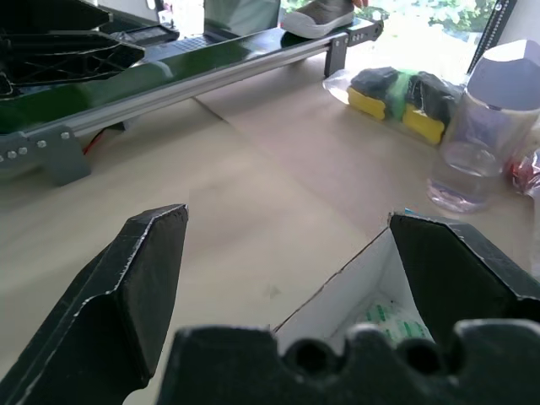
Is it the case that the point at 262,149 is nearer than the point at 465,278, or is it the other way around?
the point at 465,278

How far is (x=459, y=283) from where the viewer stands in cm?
7.0

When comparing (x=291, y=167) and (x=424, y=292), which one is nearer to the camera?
(x=424, y=292)

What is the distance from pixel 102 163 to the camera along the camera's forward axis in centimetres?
40.1

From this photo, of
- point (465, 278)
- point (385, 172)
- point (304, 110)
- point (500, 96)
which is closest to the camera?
point (465, 278)

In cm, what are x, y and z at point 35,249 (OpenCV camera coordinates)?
(-21.1, 4.4, 29.9)

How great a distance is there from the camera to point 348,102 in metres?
0.521

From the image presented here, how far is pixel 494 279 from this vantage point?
6.1 centimetres

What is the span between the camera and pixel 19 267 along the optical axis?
0.283 m

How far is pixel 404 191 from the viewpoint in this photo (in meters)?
0.374

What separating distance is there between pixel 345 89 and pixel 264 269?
1.126 ft

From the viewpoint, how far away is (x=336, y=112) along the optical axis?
0.509 m

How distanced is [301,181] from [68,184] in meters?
0.264

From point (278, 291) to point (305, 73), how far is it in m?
0.461

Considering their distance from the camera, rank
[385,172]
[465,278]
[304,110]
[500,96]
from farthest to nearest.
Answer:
[304,110] > [385,172] > [500,96] > [465,278]

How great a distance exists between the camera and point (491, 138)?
293mm

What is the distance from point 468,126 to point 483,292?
29.2 centimetres

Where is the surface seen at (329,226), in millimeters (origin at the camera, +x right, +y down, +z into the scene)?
(61, 25, 333)

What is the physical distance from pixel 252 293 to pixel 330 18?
465mm

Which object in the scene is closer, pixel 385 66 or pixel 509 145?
pixel 509 145

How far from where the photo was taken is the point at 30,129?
32.7 centimetres

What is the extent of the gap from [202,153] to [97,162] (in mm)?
126

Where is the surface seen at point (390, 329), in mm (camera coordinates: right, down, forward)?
(94, 99, 255)
